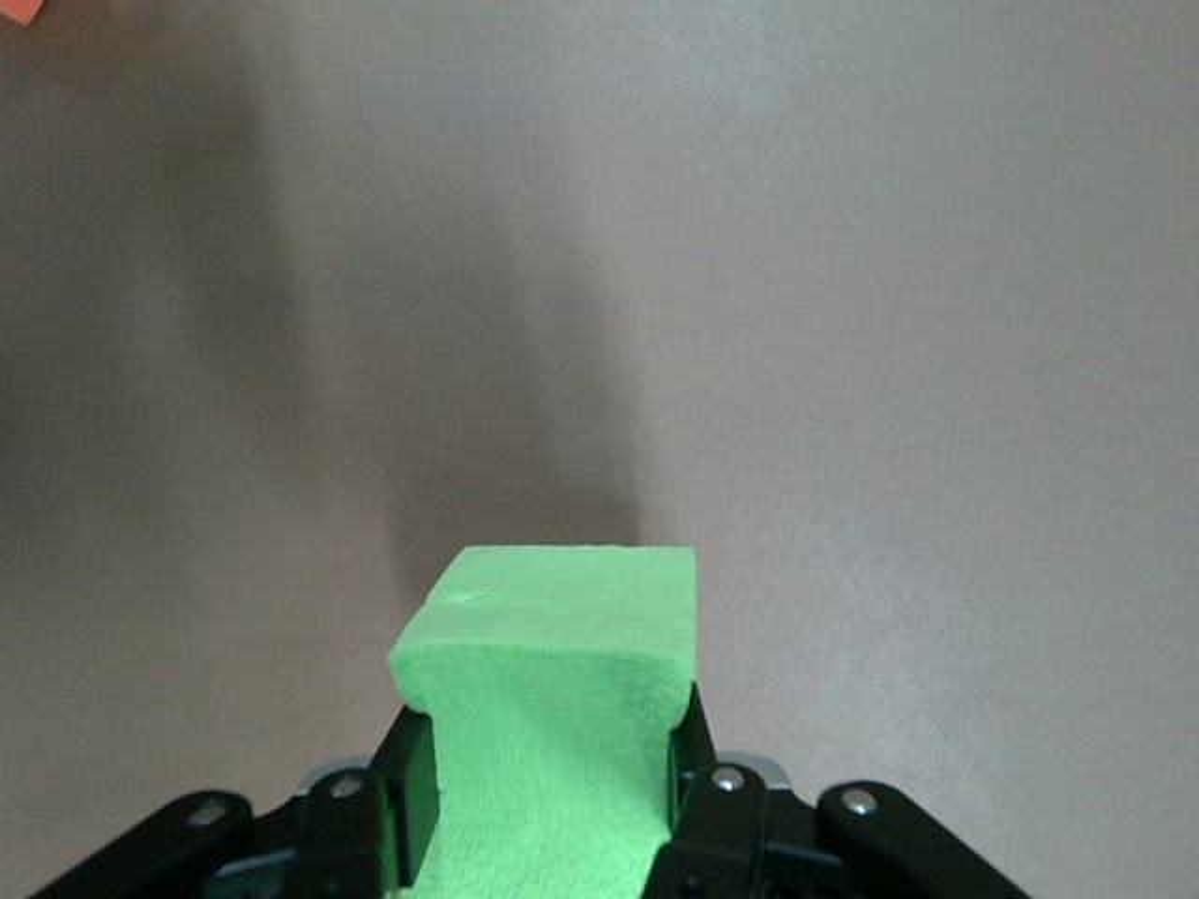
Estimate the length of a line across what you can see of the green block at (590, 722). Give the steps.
Actual size ≈ 4.6 cm
Endpoints: (433, 722), (677, 722)
Apparent size = 677 - 433 = 244 px
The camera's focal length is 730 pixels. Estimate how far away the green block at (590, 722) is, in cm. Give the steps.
Depth = focal length * actual size / apparent size = 730 * 4.6 / 244 = 13.8 cm
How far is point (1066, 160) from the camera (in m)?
0.22
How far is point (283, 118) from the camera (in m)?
0.24
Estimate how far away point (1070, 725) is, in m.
0.22
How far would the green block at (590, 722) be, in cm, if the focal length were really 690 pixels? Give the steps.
Depth = focal length * actual size / apparent size = 690 * 4.6 / 244 = 13.0 cm
